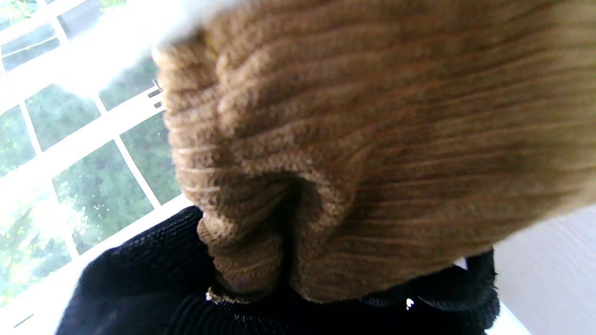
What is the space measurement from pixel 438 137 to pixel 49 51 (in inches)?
37.73

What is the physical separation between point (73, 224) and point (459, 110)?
649 mm

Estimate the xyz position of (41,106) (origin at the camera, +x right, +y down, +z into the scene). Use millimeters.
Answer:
(-593, -170, 594)

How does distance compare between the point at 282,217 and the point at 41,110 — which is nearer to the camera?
the point at 282,217

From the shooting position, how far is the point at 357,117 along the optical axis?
5.2cm

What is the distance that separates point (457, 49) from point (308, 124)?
3.4 centimetres

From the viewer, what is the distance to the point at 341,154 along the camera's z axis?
5.3 centimetres

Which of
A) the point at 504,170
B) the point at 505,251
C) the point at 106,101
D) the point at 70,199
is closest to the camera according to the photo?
the point at 504,170

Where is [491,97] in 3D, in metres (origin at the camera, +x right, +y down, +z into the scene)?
(0.042, -0.017, 0.053)

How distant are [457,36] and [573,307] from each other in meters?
0.434

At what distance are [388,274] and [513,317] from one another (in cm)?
55.8

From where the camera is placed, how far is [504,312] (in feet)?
1.457

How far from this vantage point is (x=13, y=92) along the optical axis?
617 millimetres

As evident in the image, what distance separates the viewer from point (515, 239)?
1.029 feet

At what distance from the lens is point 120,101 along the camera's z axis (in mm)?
586

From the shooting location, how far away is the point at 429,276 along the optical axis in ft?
0.215

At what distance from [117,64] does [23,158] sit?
0.968 ft

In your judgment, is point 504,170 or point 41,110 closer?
point 504,170

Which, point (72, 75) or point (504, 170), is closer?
point (504, 170)

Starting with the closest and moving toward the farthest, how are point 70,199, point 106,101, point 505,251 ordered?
point 505,251 < point 70,199 < point 106,101

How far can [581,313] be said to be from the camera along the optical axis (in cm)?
29.1

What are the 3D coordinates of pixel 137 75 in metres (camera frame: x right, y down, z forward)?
(-0.374, -0.250, 0.614)

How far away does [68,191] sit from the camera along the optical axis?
20.27 inches
